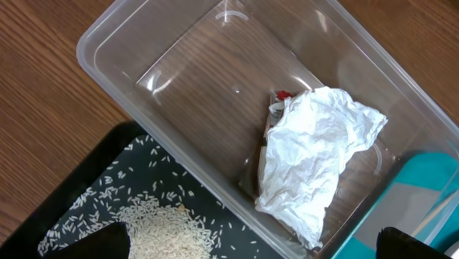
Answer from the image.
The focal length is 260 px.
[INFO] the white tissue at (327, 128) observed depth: 27.6 centimeters.
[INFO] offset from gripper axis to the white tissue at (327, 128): Right by 7.8 centimeters, down by 3.3 centimeters.
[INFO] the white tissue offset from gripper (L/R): Right by 7.8 centimeters.
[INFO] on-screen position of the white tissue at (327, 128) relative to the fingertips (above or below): Above.
